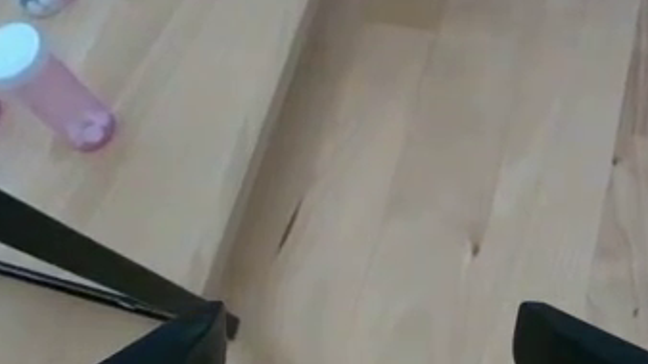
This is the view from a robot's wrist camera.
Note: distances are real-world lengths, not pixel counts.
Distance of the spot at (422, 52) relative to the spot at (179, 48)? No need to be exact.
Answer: 12cm.
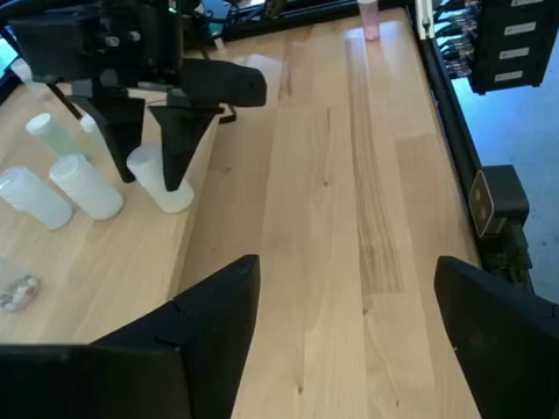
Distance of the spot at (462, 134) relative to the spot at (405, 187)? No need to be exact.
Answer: 9cm.
